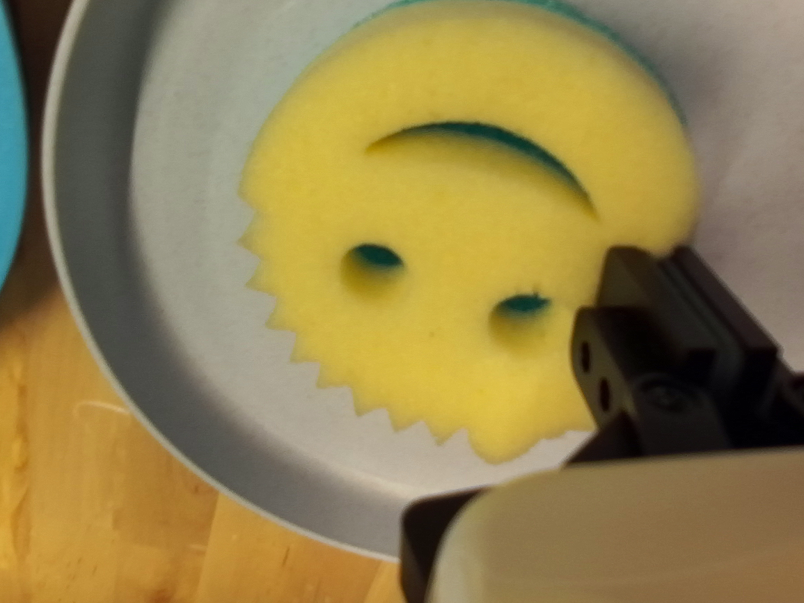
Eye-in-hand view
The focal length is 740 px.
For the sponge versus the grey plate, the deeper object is the grey plate.
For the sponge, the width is 7.6 centimetres.
